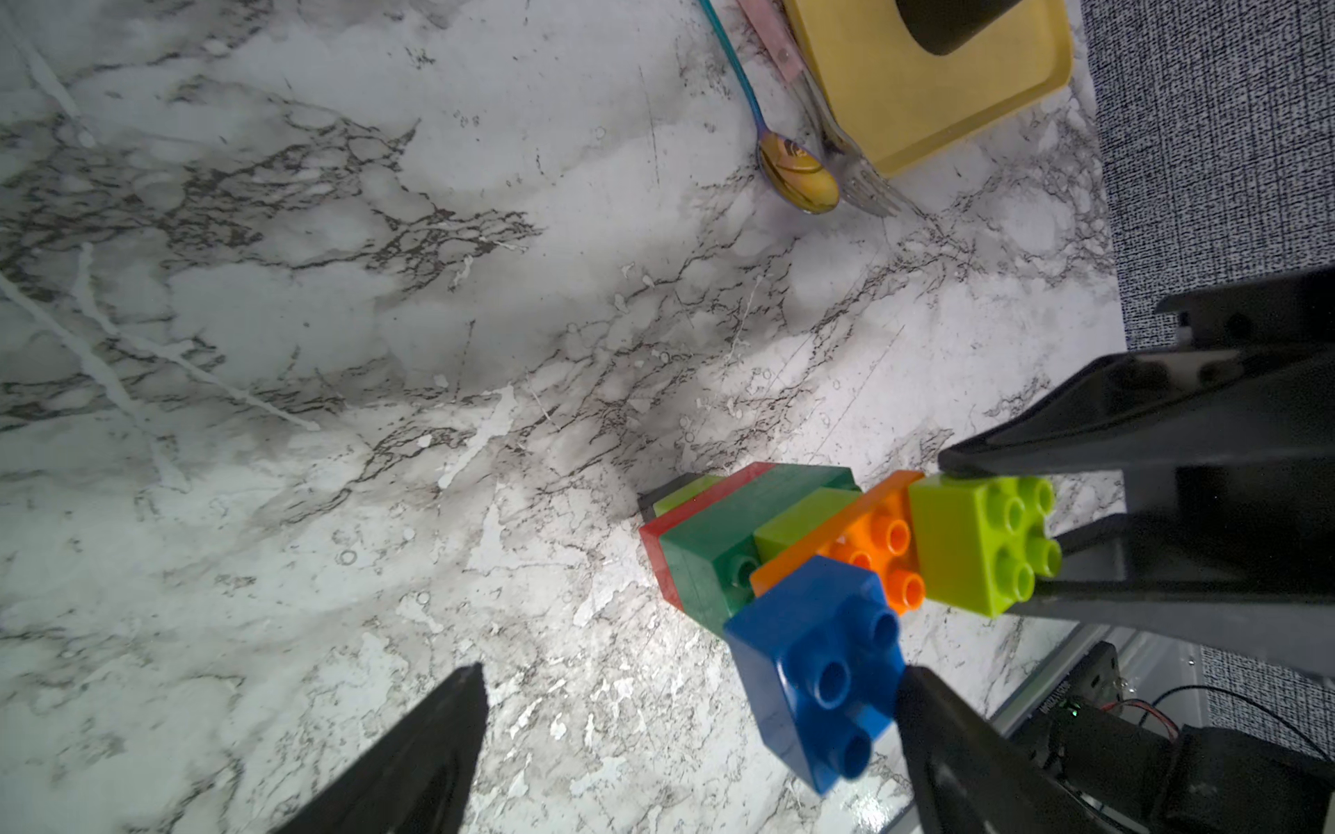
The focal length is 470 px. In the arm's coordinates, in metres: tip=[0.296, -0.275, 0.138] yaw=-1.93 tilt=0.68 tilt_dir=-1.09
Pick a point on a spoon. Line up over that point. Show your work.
Spoon: at (794, 166)
Going straight down, the gripper lands at: (547, 555)
Error right in the picture ≈ 0.125 m
Error up in the picture ≈ 0.184 m
Picture right, in the arm's axes = (cos(yaw), sin(yaw)) = (cos(-1.93), sin(-1.93)) = (-0.352, -0.936)
Picture up, in the arm's axes = (-sin(yaw), cos(yaw)) = (0.936, -0.352)
Move = error right · picture right + error up · picture up = 0.125 · (-0.352, -0.936) + 0.184 · (0.936, -0.352) = (0.128, -0.182) m
Target = tip + move = (0.296, -0.275) + (0.128, -0.182) = (0.424, -0.457) m
Length of the move = √(0.128² + (-0.182)²) = 0.223 m
Lined up before the move (within 0.02 m)? 0.223 ≥ 0.02, so no
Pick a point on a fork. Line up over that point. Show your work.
Fork: at (863, 183)
Going straight down, the gripper lands at: (547, 555)
Error right in the picture ≈ 0.180 m
Error up in the picture ≈ 0.189 m
Picture right, in the arm's axes = (cos(yaw), sin(yaw)) = (cos(-1.93), sin(-1.93)) = (-0.352, -0.936)
Picture up, in the arm's axes = (-sin(yaw), cos(yaw)) = (0.936, -0.352)
Move = error right · picture right + error up · picture up = 0.180 · (-0.352, -0.936) + 0.189 · (0.936, -0.352) = (0.114, -0.235) m
Target = tip + move = (0.296, -0.275) + (0.114, -0.235) = (0.410, -0.510) m
Length of the move = √(0.114² + (-0.235)²) = 0.261 m
Lined up before the move (within 0.02 m)? 0.261 ≥ 0.02, so no
